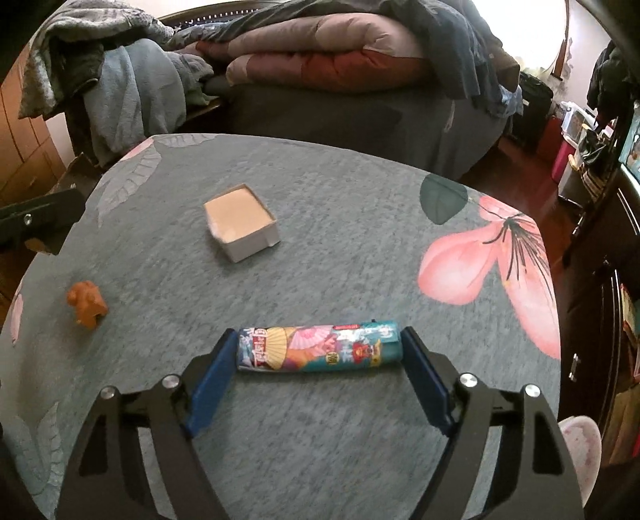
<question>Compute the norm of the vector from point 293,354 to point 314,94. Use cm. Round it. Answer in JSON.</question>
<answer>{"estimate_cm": 48}</answer>
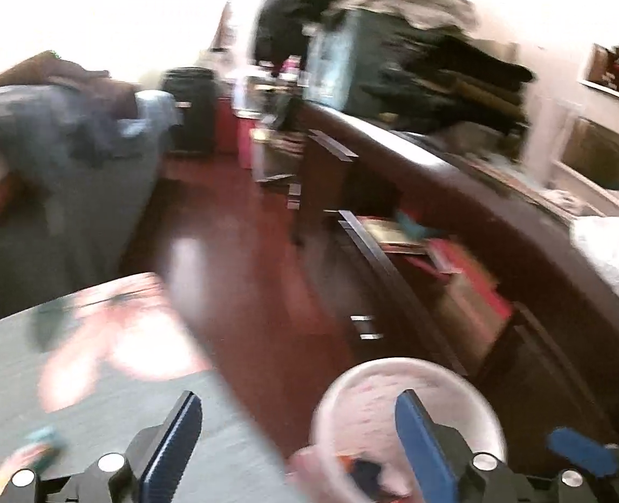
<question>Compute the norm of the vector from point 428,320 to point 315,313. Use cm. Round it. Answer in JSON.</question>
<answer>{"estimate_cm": 61}</answer>
